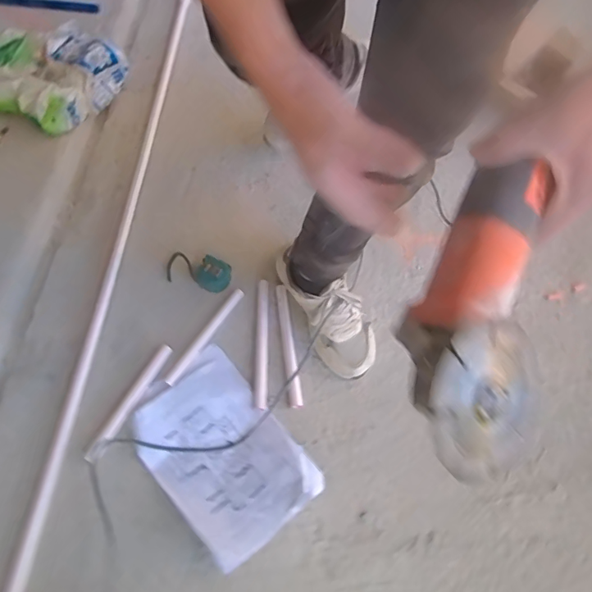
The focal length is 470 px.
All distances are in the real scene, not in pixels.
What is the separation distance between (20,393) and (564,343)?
1021mm

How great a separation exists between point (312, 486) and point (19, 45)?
43.64 inches

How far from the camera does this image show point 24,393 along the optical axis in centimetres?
80.5

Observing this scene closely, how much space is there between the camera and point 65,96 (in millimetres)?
989

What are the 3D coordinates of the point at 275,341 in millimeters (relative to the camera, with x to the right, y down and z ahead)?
(-40, 87, 892)

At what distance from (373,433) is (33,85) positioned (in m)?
1.035

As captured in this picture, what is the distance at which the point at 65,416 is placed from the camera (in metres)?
0.783

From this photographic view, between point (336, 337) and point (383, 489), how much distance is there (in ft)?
0.869

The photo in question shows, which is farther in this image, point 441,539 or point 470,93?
point 441,539

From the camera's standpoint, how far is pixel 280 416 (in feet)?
2.708

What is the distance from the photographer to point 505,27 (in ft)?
1.455

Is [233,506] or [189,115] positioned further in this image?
[189,115]

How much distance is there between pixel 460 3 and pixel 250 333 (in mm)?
619

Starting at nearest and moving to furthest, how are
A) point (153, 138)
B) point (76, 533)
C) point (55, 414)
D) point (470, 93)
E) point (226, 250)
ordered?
point (470, 93), point (76, 533), point (55, 414), point (226, 250), point (153, 138)

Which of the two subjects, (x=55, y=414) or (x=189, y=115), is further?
(x=189, y=115)

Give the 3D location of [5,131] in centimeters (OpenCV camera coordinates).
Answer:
(-64.9, -36.7, 104.2)

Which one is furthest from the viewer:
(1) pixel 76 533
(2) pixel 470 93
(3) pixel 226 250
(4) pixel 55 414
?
(3) pixel 226 250

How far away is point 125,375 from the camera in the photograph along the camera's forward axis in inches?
32.70

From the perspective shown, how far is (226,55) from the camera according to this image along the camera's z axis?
0.596 m

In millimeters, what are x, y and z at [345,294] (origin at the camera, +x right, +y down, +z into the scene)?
(90, -2, 844)

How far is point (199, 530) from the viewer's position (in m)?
0.714

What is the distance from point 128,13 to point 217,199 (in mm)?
693

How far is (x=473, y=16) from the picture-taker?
1.476 feet
